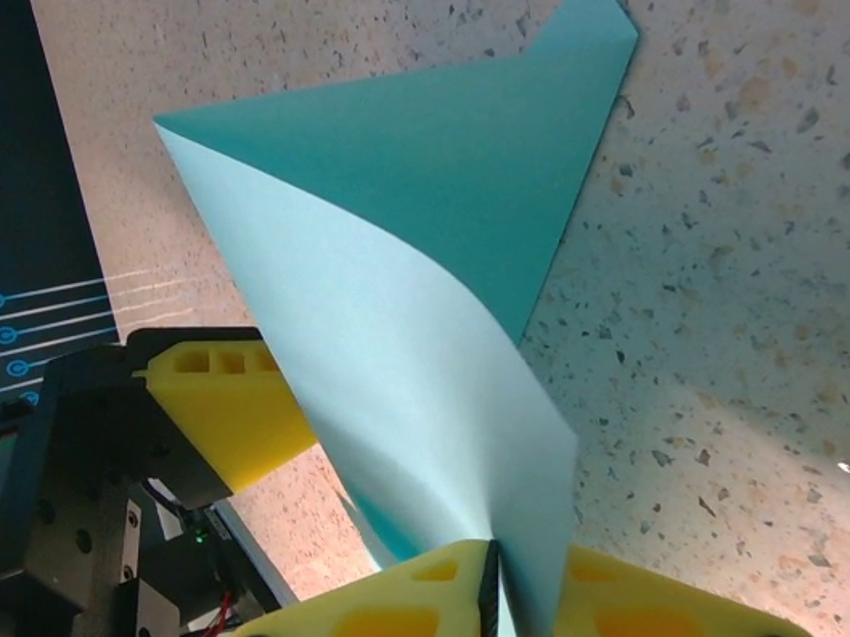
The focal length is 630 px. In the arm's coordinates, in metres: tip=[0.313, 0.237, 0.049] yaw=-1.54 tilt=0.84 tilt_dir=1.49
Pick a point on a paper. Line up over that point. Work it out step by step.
Paper: at (331, 248)
Going straight down, the gripper lands at: (679, 461)
Offset right in the image ~ -0.032 m
Offset up in the image ~ 0.044 m
Image right, in the arm's axes = (cos(yaw), sin(yaw)) = (cos(-1.54), sin(-1.54)) = (0.031, -1.000)
Image up, in the arm's axes = (-sin(yaw), cos(yaw)) = (1.000, 0.031)
Move = offset right * image right + offset up * image up = -0.032 * (0.031, -1.000) + 0.044 * (1.000, 0.031) = (0.043, 0.033) m
New position = tip + move = (0.313, 0.237) + (0.043, 0.033) = (0.356, 0.270) m
Length of the move = sqrt(0.043**2 + 0.033**2) = 0.054 m
Lined up already (within 0.02 m)? 0.054 >= 0.02, so no
